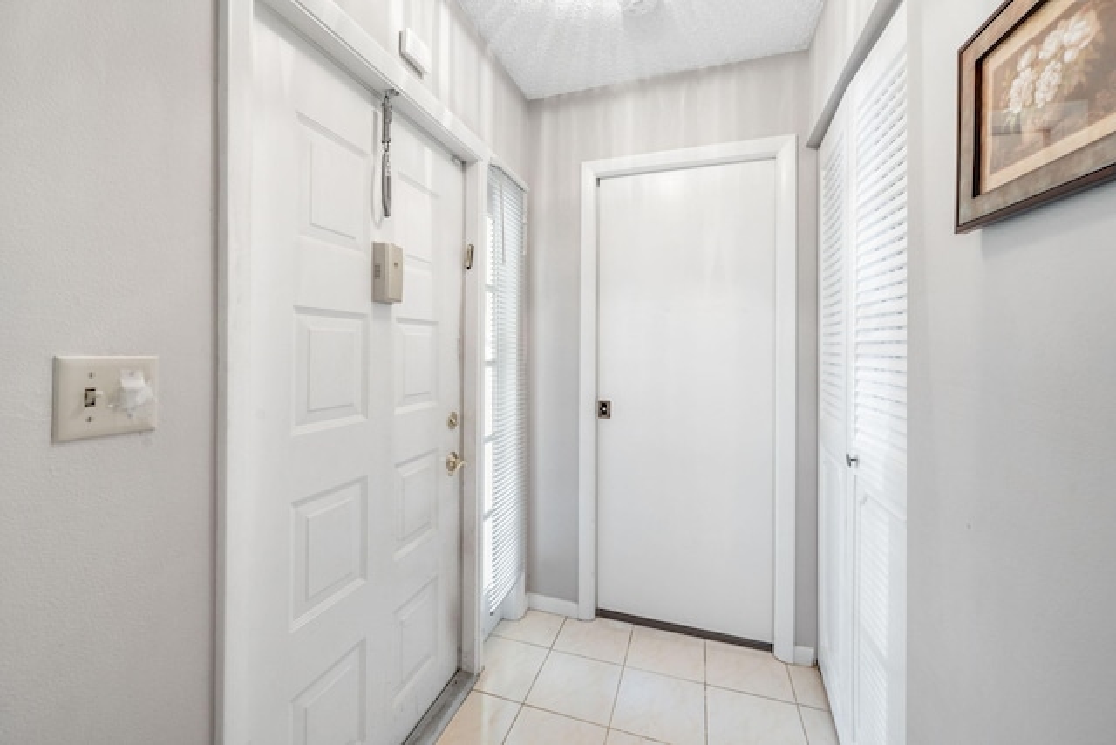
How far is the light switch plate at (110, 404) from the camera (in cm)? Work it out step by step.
Edges: (52, 399), (157, 399)
Actual span ≈ 15.1 cm
Span in the image = 157 - 52 = 105 px
Focal length ≈ 450 px
Depth = focal length × actual span / span in the image = 450 × 15.1 / 105 = 64.7 cm
